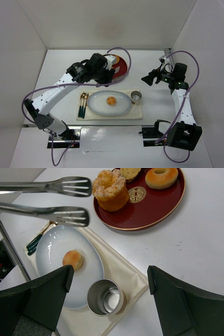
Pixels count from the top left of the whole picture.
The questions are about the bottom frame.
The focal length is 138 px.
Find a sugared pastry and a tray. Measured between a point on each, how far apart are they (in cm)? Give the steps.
Sugared pastry: pixel (110, 189), depth ≈ 40.3 cm
Tray: pixel (154, 208), depth ≈ 41.9 cm
Gap across the image ≈ 14.3 cm
Depth gap = 41.9 - 40.3 = 1.6 cm
Distance = sqrt(gap across the image^2 + depth gap^2) = sqrt(14.3^2 + 1.6^2) = 14.4 cm
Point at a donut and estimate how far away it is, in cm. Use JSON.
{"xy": [161, 177], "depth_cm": 41.2}
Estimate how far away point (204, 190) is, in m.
0.393
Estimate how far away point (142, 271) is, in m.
0.365
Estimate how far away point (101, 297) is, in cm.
34.3
